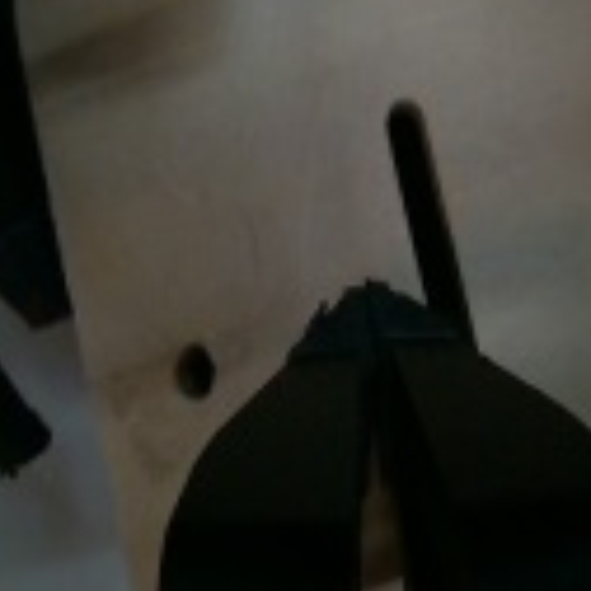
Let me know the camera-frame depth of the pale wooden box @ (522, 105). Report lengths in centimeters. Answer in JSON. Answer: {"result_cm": 16.2}
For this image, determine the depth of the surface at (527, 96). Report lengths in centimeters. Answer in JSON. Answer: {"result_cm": 16.2}
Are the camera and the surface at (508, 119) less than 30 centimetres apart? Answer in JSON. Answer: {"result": true}
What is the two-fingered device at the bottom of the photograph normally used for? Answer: It is normally used for grasping and holding objects.
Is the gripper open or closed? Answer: Closed, or very nearly so
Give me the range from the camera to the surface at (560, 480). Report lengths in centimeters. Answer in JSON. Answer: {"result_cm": 7.9}
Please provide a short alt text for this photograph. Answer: A dark two-fingered gripper is positioned over a pale, wood-like surface with a round hole and a long narrow slot.
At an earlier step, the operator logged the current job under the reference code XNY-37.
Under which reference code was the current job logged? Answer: XNY-37
